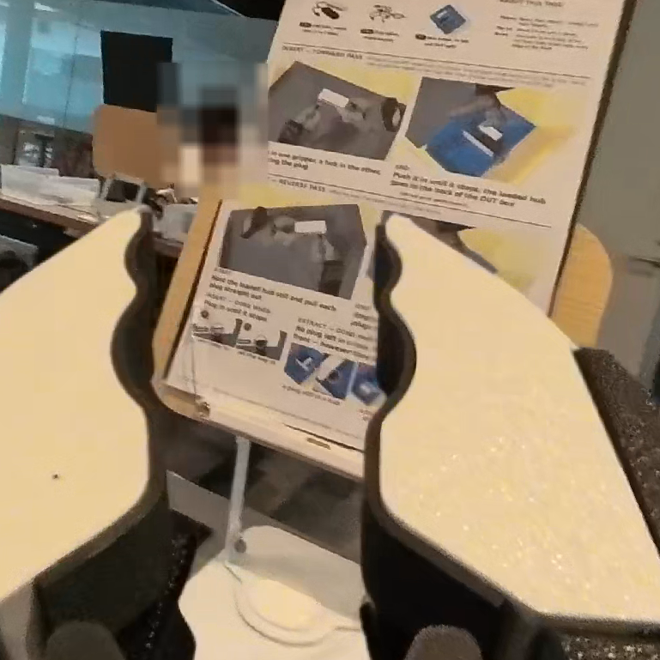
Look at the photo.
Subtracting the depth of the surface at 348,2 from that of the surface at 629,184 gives 3.052 metres.
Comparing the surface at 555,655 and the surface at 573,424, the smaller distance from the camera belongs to the surface at 555,655.
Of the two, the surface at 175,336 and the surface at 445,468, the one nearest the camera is the surface at 445,468.
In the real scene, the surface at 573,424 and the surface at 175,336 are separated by 0.535 metres, point to point.
